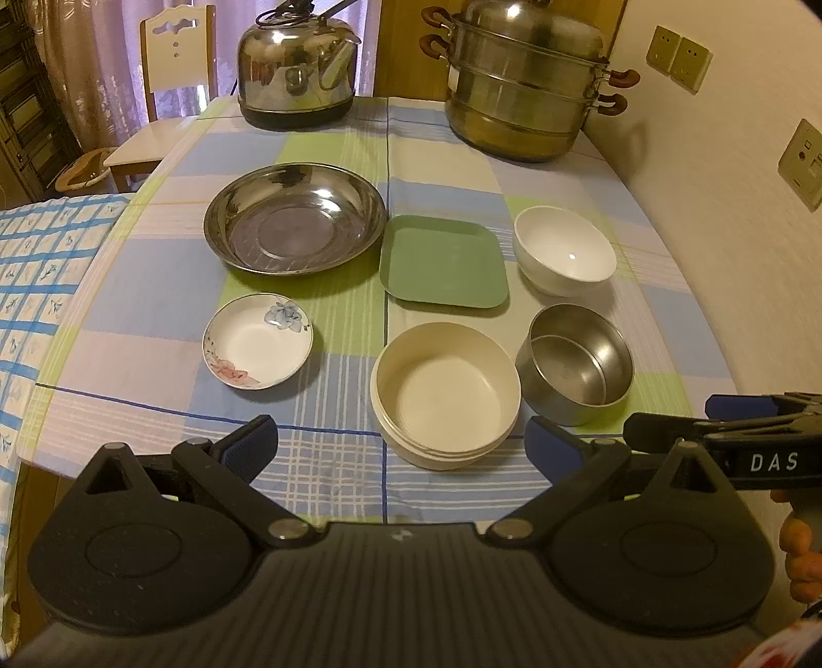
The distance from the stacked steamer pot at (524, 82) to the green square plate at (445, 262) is 13 inches.
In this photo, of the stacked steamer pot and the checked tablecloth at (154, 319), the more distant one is the stacked steamer pot.
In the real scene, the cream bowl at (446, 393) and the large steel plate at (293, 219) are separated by 11 inches, point to point.
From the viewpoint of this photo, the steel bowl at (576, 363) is 14 inches away.
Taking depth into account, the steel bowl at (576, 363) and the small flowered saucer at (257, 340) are 12 inches apart.
